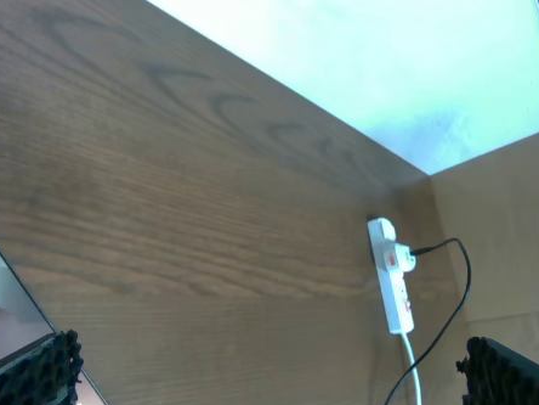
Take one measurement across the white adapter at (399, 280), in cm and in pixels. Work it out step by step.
Actual span ≈ 20.5 cm
Endpoints: (386, 219), (410, 330)
Span in the image = √((410 − 386)² + (330 − 219)²) = 114 px
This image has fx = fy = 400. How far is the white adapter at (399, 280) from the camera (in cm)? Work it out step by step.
Depth = focal length × actual span ÷ span in the image = 400 × 20.5 ÷ 114 = 71.9 cm
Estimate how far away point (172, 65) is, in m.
0.478
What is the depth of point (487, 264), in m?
0.996
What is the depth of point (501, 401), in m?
0.081
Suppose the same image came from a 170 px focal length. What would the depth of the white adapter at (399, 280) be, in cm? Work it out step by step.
Depth = focal length × actual span ÷ span in the image = 170 × 20.5 ÷ 114 = 30.6 cm
